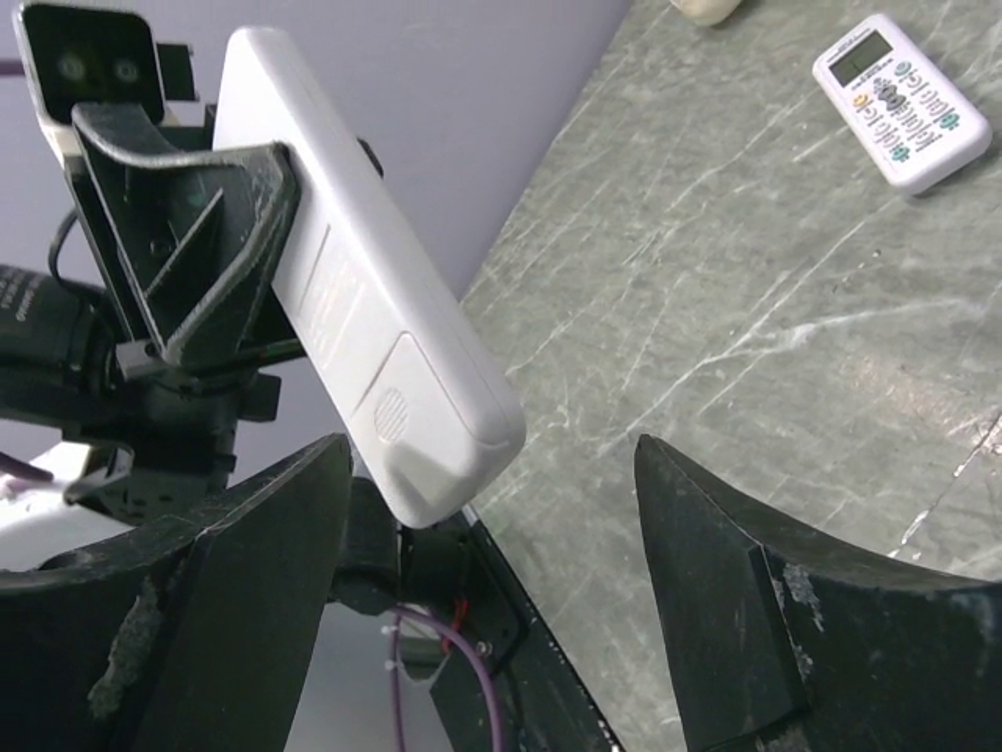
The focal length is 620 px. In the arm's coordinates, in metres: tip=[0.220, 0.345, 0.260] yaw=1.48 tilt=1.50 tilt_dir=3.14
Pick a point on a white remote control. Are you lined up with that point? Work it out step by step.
White remote control: at (916, 126)
Where the gripper would land, going straight down: (490, 449)
Error right in the image ≈ 0.091 m
Error up in the image ≈ 0.231 m
Image right, in the arm's axes = (cos(yaw), sin(yaw)) = (cos(1.48), sin(1.48)) = (0.091, 0.996)
Image up, in the arm's axes = (-sin(yaw), cos(yaw)) = (-0.996, 0.091)
Move = error right × image right + error up × image up = 0.091 × (0.091, 0.996) + 0.231 × (-0.996, 0.091) = (-0.222, 0.112) m
Goal = tip + move = (0.220, 0.345) + (-0.222, 0.112) = (-0.002, 0.457) m
Length of the move = √((-0.222)² + 0.112²) = 0.249 m
Lined up (within 0.02 m)? 0.249 ≥ 0.02, so no
